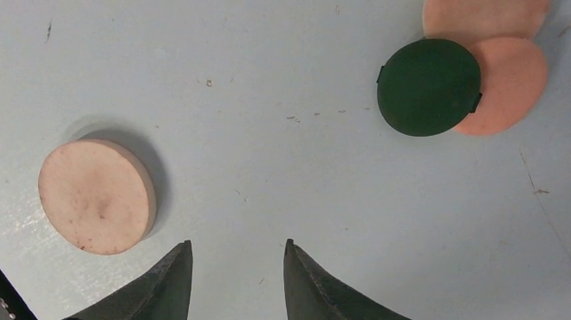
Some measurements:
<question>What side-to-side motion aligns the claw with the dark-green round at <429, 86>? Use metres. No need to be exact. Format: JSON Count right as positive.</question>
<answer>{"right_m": 0.10}</answer>
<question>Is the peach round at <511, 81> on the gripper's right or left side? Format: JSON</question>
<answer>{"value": "right"}</answer>
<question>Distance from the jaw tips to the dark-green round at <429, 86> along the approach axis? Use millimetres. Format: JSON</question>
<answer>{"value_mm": 96}</answer>
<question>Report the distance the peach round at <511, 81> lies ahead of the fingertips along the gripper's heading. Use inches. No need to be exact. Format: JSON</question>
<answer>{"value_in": 4}</answer>
